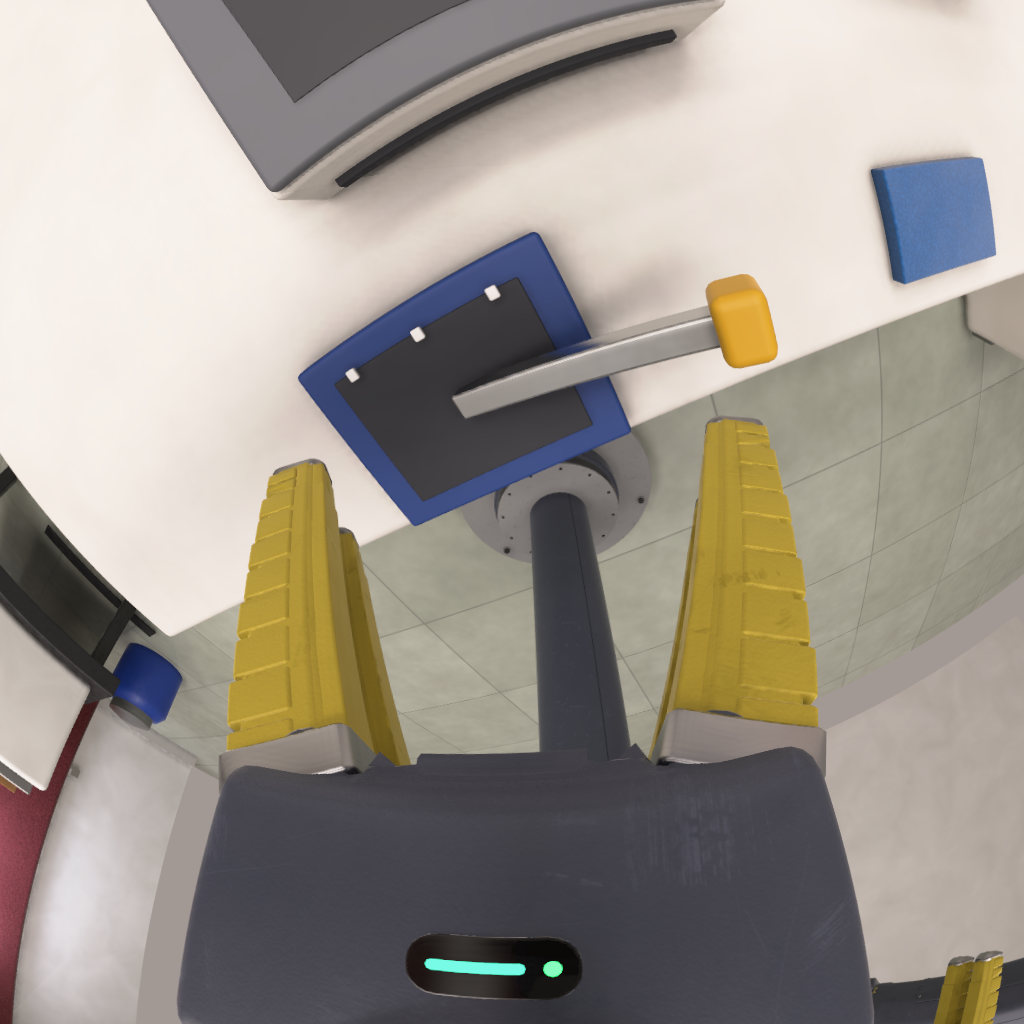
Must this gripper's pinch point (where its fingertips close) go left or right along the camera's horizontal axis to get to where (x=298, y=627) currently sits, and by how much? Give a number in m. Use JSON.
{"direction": "left", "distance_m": 0.044}

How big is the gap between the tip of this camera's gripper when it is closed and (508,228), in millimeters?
151

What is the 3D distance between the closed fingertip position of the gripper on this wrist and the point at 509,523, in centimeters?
100.1

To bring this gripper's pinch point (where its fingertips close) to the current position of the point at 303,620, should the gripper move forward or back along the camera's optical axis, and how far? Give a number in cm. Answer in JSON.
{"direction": "back", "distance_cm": 6.7}

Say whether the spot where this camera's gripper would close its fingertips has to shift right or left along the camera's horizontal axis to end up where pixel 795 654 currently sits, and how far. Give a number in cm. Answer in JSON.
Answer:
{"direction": "right", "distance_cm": 4.4}

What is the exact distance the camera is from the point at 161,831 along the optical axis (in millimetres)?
2479

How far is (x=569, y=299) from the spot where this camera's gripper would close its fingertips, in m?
0.12

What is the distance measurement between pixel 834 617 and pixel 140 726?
12.577ft

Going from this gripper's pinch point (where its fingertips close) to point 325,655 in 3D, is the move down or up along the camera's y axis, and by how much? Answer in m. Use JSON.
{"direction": "down", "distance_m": 0.034}

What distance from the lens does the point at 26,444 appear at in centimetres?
26.0

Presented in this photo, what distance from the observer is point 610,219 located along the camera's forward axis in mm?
195

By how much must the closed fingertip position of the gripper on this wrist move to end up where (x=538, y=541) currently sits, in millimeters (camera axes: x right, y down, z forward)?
(58, 74, 841)

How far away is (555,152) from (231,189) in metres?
0.18

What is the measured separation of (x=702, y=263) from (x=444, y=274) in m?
0.14

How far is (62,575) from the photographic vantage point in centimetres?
158.9

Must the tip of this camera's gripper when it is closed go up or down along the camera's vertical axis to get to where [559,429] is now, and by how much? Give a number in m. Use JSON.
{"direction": "up", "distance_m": 0.040}

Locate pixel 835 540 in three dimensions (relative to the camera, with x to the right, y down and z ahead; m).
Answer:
(1.249, 0.110, 1.384)

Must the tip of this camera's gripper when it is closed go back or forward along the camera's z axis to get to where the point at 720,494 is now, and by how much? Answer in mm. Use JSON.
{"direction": "back", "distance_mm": 51}

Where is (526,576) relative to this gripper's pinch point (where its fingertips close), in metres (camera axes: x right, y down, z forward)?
(0.047, 0.224, 1.321)

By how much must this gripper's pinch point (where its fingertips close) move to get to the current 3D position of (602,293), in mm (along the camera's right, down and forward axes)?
(49, -114, 75)
